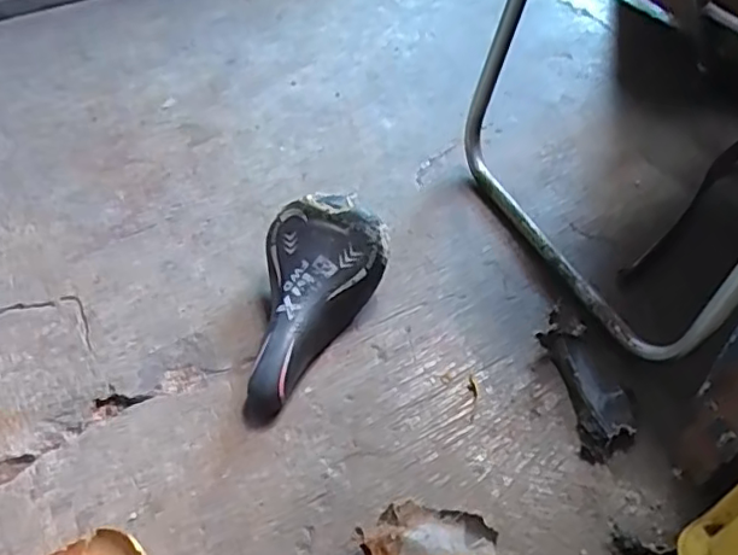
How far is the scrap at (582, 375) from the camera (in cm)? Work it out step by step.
Edge pixels: (554, 303), (612, 454)
Real size: about 15.9 cm
Size in pixels = sqrt((612 - 554)^2 + (454 - 303)^2) = 162 px
Focal length: about 690 px
Depth = focal length * real size / size in pixels = 690 * 15.9 / 162 = 67.7 cm
